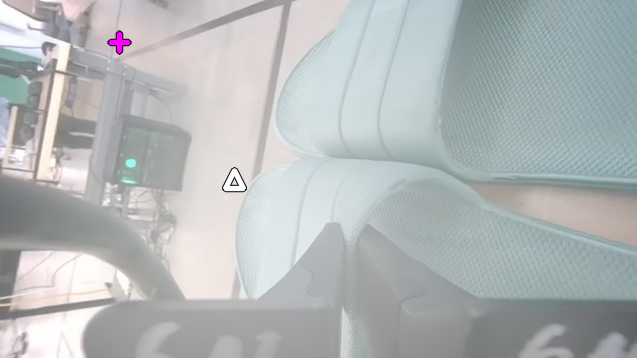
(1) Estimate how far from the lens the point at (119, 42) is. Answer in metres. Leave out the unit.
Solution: 4.08
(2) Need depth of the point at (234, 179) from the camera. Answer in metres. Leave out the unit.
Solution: 2.08
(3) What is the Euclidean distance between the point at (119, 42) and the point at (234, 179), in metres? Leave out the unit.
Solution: 3.35
